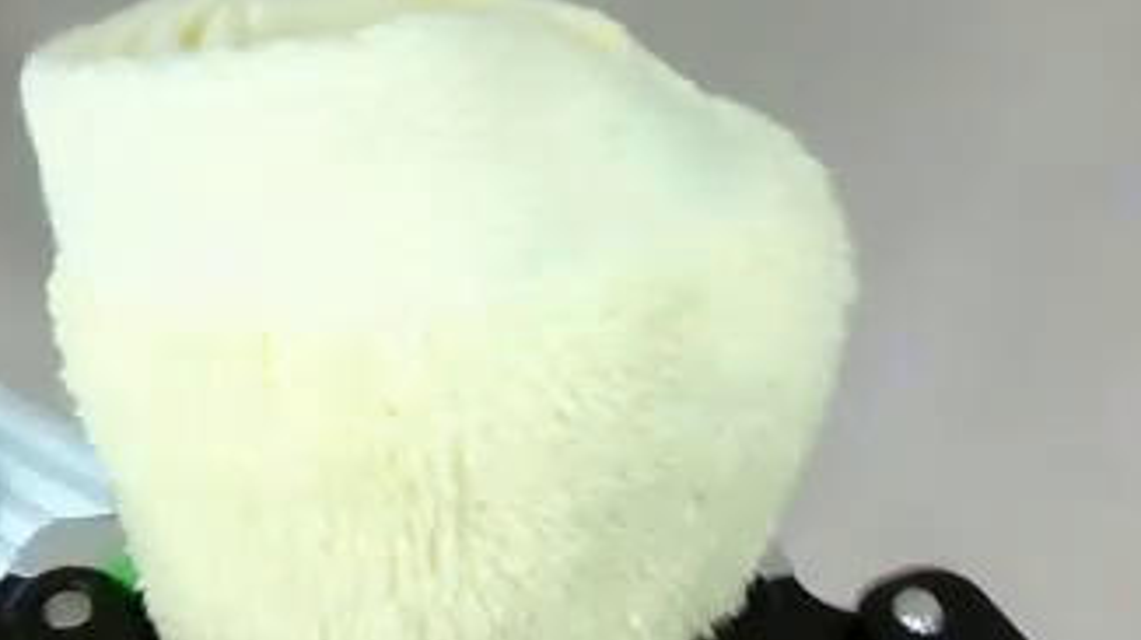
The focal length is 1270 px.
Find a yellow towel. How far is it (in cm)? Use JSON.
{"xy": [432, 354], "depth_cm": 8.6}
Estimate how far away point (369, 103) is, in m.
0.09
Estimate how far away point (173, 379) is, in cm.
9.3
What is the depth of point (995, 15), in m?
0.26
